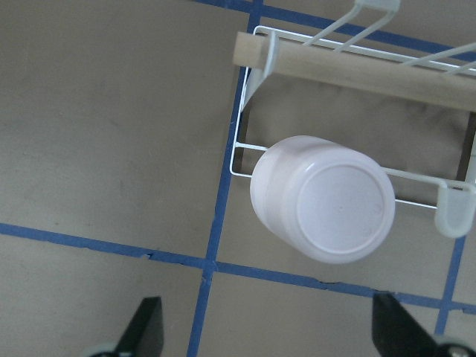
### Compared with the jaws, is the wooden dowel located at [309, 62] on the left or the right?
Right

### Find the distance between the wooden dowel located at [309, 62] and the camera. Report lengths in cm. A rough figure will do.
14 centimeters

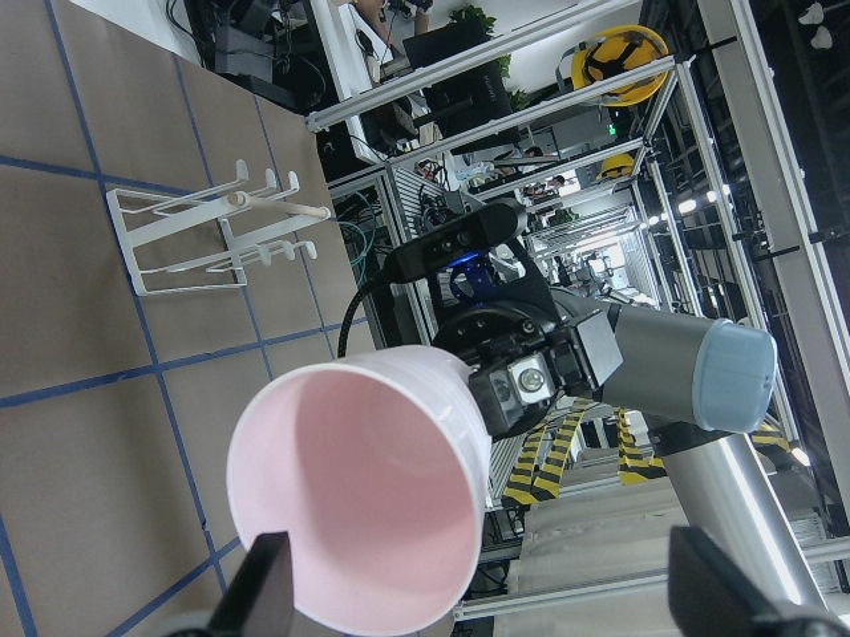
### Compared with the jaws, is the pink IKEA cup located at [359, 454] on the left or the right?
Left

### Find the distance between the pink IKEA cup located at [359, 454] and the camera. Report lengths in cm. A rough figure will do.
24 centimeters

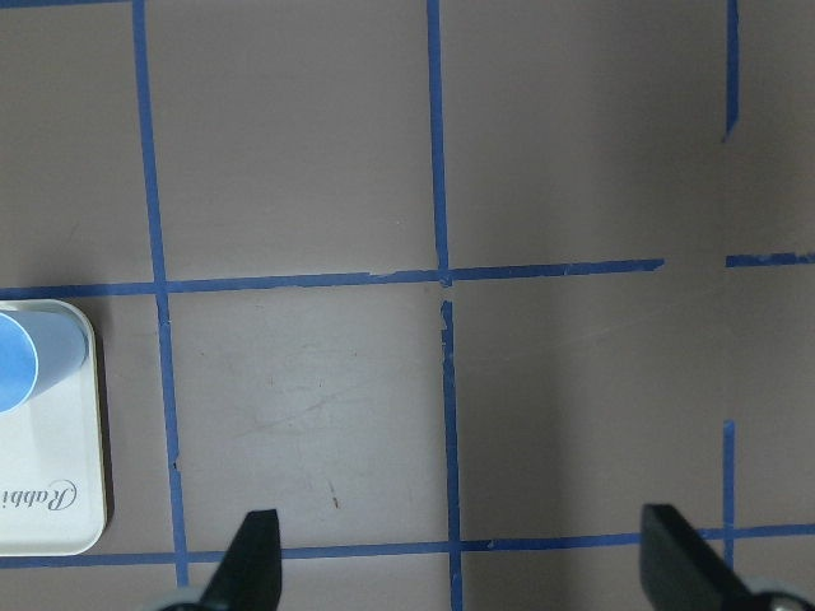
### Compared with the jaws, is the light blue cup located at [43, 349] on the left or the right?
Left

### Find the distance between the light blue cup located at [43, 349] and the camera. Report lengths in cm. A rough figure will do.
43 centimeters

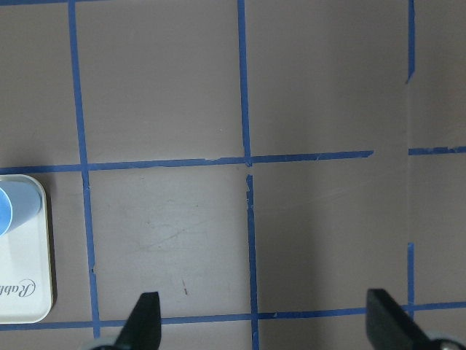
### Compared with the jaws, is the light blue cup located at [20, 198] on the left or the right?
Left

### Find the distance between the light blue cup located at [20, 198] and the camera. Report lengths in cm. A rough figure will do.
44 centimeters

